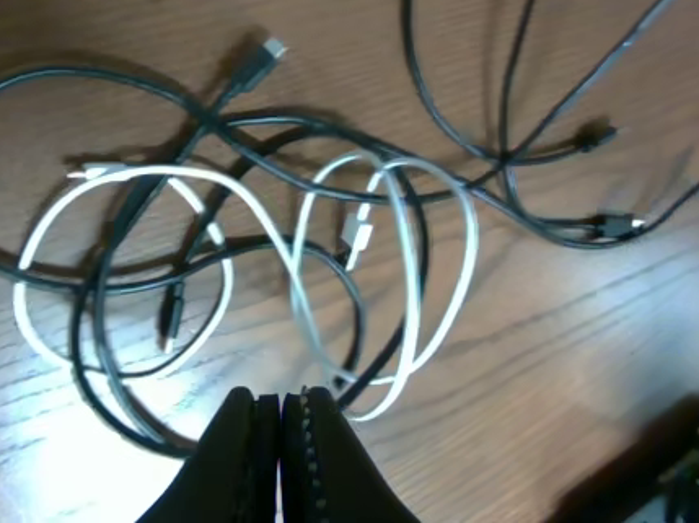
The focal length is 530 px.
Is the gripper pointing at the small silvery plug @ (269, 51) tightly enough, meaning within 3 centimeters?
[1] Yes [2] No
[2]

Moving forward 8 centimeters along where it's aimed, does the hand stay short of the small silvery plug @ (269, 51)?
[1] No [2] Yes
[2]

